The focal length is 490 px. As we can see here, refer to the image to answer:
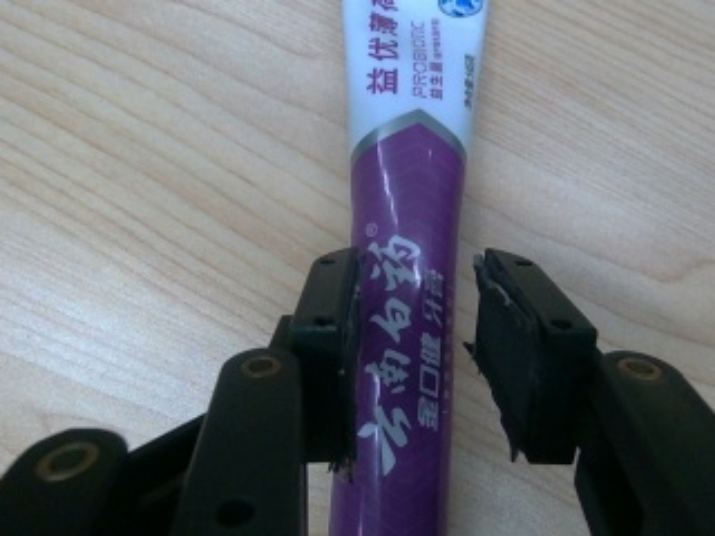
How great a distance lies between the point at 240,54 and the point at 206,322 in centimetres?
8.1

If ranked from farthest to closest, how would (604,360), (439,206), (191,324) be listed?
1. (191,324)
2. (439,206)
3. (604,360)

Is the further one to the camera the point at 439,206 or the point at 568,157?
the point at 568,157

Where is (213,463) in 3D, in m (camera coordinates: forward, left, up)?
(0.054, 0.016, -0.022)

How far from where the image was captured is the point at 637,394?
0.207ft

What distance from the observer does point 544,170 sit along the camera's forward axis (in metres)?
0.145

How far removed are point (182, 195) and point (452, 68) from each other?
0.085 meters

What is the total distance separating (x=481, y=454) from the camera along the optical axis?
13.8 centimetres

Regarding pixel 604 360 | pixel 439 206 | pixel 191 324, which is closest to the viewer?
pixel 604 360

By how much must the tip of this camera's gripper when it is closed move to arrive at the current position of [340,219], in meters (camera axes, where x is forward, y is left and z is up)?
(0.031, 0.017, 0.023)

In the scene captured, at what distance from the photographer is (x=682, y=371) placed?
140 mm

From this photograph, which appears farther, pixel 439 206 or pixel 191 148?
pixel 191 148

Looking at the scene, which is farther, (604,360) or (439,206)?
(439,206)

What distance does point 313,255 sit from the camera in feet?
0.468

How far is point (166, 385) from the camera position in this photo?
0.139 meters

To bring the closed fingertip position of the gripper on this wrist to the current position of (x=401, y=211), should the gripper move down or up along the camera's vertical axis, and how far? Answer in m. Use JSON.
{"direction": "up", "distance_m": 0.022}

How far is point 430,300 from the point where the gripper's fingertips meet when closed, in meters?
0.006

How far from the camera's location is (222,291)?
0.464 feet

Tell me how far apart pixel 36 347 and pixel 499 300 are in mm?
129

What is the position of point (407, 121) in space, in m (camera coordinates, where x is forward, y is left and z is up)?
(0.123, -0.013, 0.037)

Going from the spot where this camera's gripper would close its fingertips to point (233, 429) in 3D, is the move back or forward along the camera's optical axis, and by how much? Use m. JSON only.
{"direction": "back", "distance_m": 0.053}

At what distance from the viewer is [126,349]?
14.0 cm

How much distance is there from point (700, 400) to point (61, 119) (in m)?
0.168

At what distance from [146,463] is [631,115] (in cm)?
15.7

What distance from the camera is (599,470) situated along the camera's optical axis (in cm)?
6.8

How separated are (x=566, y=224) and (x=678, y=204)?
0.036m

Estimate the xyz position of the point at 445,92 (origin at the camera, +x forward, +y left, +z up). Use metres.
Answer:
(0.127, -0.023, 0.046)
